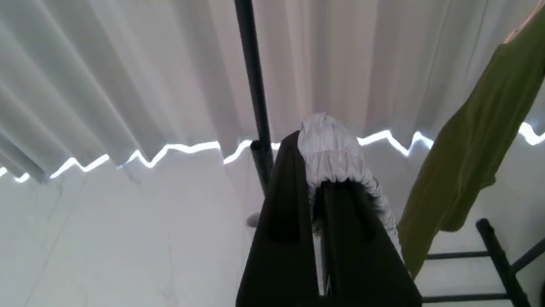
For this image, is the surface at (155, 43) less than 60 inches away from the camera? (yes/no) yes
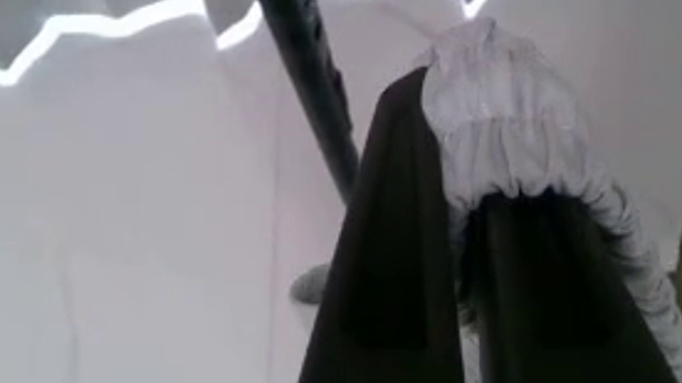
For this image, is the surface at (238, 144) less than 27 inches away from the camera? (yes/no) no
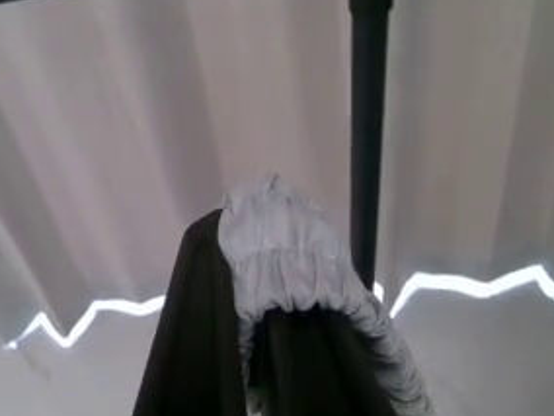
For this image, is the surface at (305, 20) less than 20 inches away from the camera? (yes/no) no
